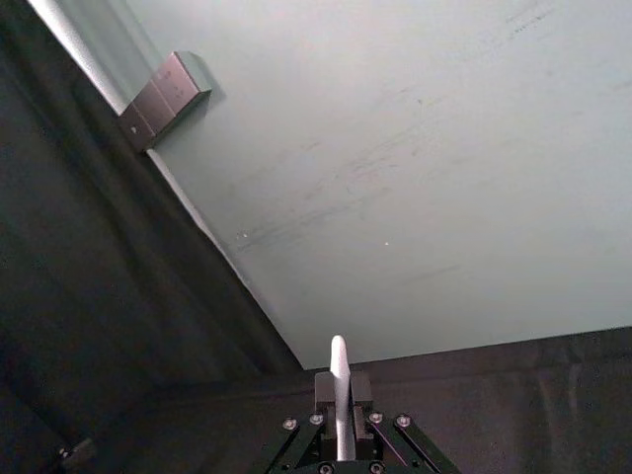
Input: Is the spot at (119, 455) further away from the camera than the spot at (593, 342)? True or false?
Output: true
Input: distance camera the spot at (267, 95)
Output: 28.6 inches
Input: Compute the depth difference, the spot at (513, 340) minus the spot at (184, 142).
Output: -5.0 inches
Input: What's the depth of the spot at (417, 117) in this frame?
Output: 24.8 inches
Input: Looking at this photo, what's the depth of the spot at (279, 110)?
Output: 28.7 inches
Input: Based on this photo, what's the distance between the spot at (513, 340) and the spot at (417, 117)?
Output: 18.2 inches
